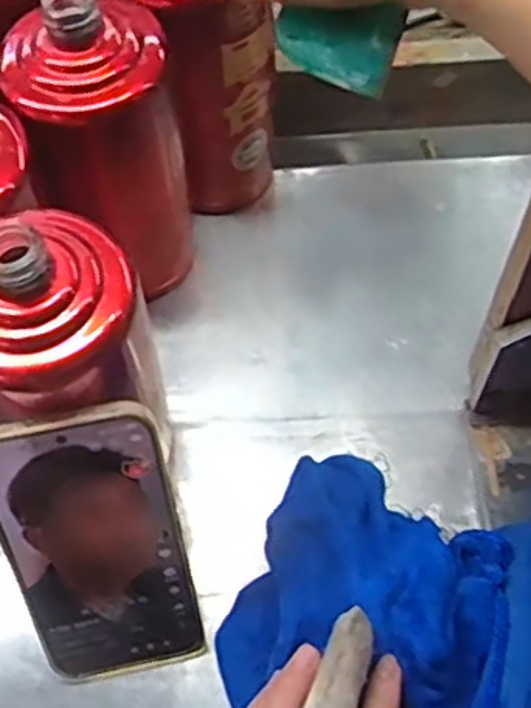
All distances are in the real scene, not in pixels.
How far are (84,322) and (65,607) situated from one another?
14.5 centimetres

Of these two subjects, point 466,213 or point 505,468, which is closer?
point 505,468

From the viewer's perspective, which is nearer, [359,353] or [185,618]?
[185,618]

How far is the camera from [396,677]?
38.3cm

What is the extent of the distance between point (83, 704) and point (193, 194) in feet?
0.99

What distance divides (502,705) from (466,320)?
0.23 m

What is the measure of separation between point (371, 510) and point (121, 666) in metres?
0.15

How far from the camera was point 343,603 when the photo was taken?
406mm

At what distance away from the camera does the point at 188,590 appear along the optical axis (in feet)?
1.35

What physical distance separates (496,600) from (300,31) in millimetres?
285

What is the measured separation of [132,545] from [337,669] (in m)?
0.10

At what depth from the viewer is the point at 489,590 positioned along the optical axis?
41.8 cm

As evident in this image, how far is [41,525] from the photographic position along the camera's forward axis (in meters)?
0.37

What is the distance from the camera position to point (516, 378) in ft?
1.45

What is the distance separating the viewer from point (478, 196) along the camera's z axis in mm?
577

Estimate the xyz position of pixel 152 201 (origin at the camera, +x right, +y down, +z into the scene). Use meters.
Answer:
(-0.062, -0.085, 0.475)

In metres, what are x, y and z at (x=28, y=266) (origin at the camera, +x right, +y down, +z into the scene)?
(-0.090, -0.033, 0.326)

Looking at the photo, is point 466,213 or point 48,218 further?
point 466,213

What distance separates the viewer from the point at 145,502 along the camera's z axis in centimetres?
37.8

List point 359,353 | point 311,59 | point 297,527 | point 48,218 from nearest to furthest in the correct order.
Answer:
point 48,218 → point 311,59 → point 297,527 → point 359,353

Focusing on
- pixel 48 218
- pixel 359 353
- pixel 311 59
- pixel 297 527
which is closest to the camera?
pixel 48 218

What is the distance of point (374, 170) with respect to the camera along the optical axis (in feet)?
1.89

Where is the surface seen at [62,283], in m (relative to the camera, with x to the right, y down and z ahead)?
(-0.081, -0.028, 0.342)
